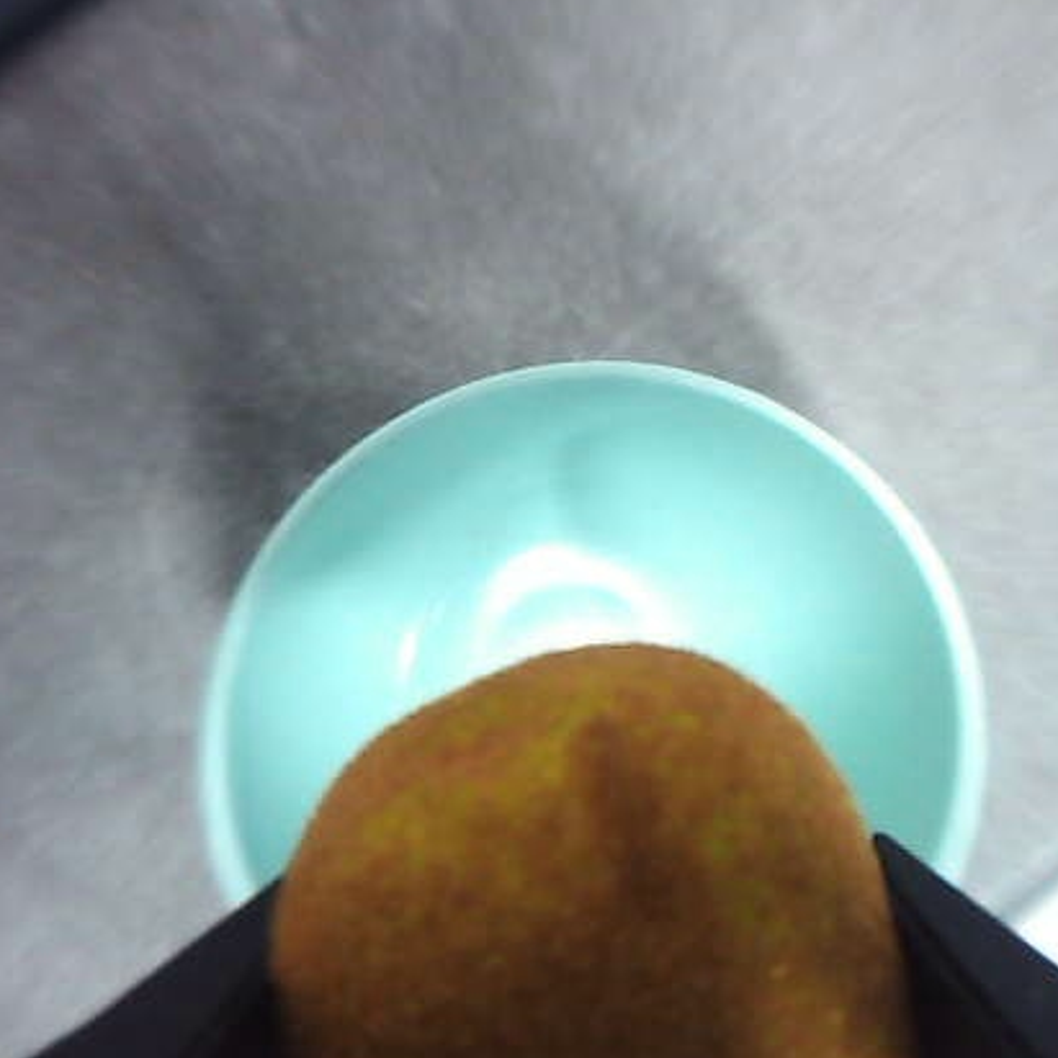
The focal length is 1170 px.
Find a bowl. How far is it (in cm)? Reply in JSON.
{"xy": [547, 508], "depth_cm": 22.1}
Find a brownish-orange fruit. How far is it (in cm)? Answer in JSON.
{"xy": [585, 951], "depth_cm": 8.1}
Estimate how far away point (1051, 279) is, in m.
0.24
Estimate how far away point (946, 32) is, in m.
0.23
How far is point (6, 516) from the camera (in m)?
0.22
